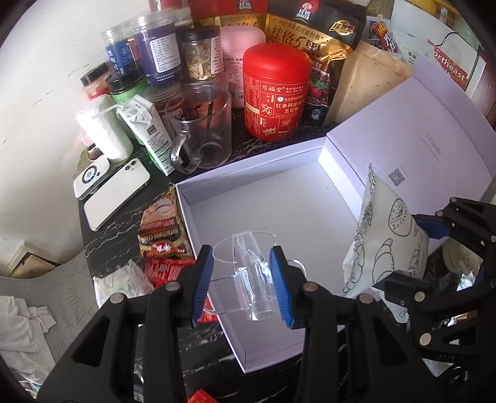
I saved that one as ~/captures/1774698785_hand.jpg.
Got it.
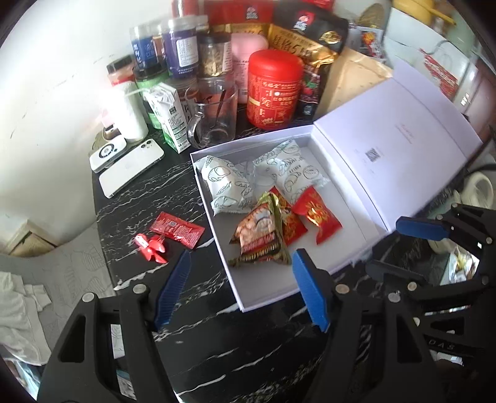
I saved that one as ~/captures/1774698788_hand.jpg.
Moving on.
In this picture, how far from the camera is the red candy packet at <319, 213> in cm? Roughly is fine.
25 centimetres

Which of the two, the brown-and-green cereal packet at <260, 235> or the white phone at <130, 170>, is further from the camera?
the white phone

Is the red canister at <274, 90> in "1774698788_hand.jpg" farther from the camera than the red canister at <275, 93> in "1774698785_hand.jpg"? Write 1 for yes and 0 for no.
1

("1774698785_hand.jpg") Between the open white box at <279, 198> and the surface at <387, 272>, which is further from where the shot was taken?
the open white box at <279, 198>

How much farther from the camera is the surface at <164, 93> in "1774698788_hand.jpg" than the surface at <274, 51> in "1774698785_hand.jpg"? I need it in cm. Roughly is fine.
4 centimetres

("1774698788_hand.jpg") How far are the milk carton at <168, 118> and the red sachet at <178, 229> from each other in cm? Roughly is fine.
17 centimetres

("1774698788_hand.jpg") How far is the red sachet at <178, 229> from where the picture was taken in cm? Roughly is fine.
26 centimetres

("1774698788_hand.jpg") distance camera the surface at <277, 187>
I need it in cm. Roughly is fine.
29 centimetres

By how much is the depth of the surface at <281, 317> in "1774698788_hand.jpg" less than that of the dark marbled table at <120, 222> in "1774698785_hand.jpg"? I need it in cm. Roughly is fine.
5 centimetres

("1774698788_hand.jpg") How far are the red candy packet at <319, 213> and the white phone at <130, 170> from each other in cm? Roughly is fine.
34 centimetres

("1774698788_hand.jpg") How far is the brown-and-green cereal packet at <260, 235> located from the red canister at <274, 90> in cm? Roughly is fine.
24 centimetres

